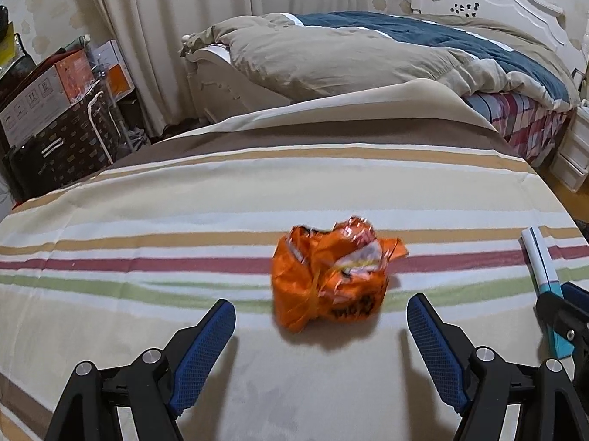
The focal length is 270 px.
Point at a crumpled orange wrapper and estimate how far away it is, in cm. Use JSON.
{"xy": [331, 277], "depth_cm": 10.7}
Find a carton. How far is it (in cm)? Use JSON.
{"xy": [543, 264], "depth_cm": 12.8}
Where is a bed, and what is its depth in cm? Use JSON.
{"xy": [403, 52], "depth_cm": 30.4}
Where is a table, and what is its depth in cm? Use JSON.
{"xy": [141, 208], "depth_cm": 18.4}
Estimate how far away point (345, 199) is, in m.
0.180
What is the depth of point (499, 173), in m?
0.199
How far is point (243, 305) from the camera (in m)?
0.132
